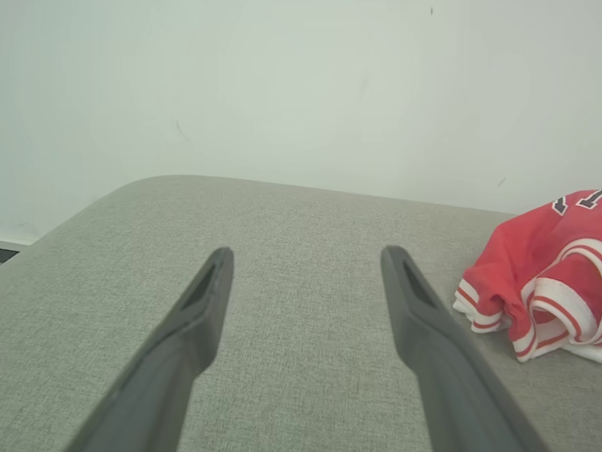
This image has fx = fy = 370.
Distance of the surface at 161,250 from camera < 50 cm? True or false?
True
Range to the surface at 567,127? Report lengths in cm.
60.2 cm or so.
Please tell me the depth of the surface at 338,204 as seen from the camera. Report lengths in cm.
Somewhere near 45.5 cm.
closer one? the surface at 226,389 / the surface at 91,95
The surface at 226,389 sits closer.
Looking at this photo, is the surface at 37,307 or the surface at 457,415 farther from where the picture was taken?
It would be the surface at 37,307.
How far do you reckon the surface at 226,389 is from the surface at 37,307? Report lengths in cm.
16.8 cm or so.
How far off is the surface at 567,127 from the surface at 161,250? Report lengths in cm.
Somewhere around 65.2 cm.
How much distance lies between the surface at 91,95 and the surface at 457,415, point to point? Report lengths in cm.
roughly 76.7 cm
